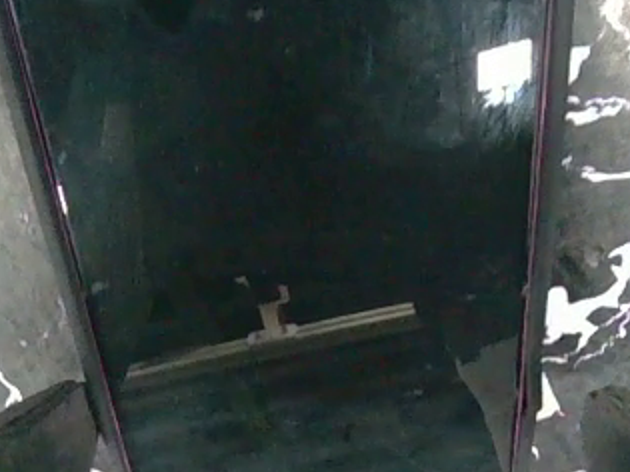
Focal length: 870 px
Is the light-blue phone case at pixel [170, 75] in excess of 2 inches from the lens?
not in view

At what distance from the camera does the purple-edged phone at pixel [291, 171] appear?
4.9 inches

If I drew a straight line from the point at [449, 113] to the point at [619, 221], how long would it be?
1.6 inches

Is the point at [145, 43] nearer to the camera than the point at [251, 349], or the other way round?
the point at [145, 43]

